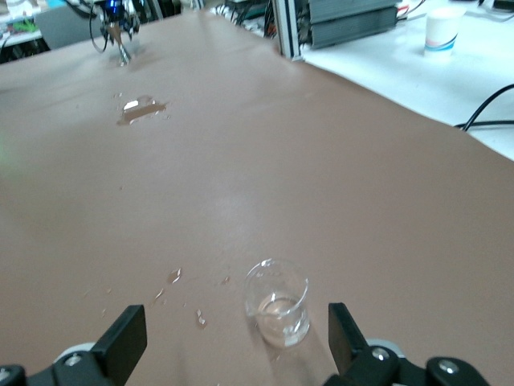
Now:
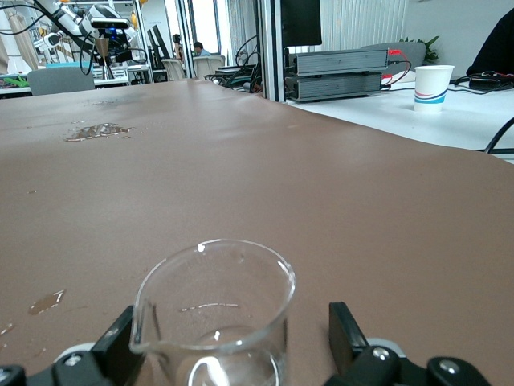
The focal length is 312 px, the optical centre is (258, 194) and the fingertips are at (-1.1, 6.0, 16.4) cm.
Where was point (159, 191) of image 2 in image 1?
[212, 183]
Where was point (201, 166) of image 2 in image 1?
[237, 153]
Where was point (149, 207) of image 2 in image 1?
[209, 199]
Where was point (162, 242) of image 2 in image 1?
[226, 231]
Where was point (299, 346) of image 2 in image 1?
[313, 312]
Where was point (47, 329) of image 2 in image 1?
[182, 291]
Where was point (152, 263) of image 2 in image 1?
[224, 248]
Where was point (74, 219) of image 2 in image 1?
[162, 214]
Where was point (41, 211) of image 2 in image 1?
[136, 208]
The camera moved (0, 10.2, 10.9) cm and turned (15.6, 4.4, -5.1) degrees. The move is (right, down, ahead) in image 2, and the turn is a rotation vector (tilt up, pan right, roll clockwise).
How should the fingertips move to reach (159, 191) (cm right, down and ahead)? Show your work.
Same point in image 1: (212, 183)
Lens distortion: small
Corrected for the turn = (212, 183) rotated by (-15.6, -4.4, 5.1) degrees = (183, 264)
Shift in y = 264 - 191 = 73 px
Pixels from centre = 264 - 194 = 70 px
Depth = (focal length * move down - pixels from centre * move ahead) / shift = (312 * 10.2 - 70 * 10.9) / 73 = (3182.4 - 763) / 73 = 2419.4 / 73 = 33.1 cm
Right of the camera = (x - centre x) * depth / focal length = (159 - 258) * 33.1 / 312 = -10.5 cm
Down from the camera = (y - centre y) * depth / focal length = (191 - 194) * 33.1 / 312 = -0.3 cm
Offset = (right, down, depth) - fingertips = (-10.5, -0.3, 33.1) - (-1.1, 6.0, 16.4) = (-9.4, -6.3, 16.7) cm
If I closed now, would that point be between the fingertips? no
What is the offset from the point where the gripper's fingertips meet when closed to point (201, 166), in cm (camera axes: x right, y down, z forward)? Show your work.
Same point in image 1: (237, 153)
Lens distortion: small
Corrected for the turn = (237, 153) rotated by (-15.6, -4.4, 5.1) degrees = (213, 236)
Shift in y = 236 - 166 = 70 px
Pixels from centre = 236 - 194 = 42 px
Depth = (focal length * move down - pixels from centre * move ahead) / shift = (312 * 10.2 - 42 * 10.9) / 70 = (3182.4 - 457.8) / 70 = 2724.6 / 70 = 38.9 cm
Right of the camera = (x - centre x) * depth / focal length = (201 - 258) * 38.9 / 312 = -7.1 cm
Down from the camera = (y - centre y) * depth / focal length = (166 - 194) * 38.9 / 312 = -3.5 cm
Offset = (right, down, depth) - fingertips = (-7.1, -3.5, 38.9) - (-1.1, 6.0, 16.4) = (-6.0, -9.5, 22.5) cm
If I closed now, would that point be between the fingertips? no
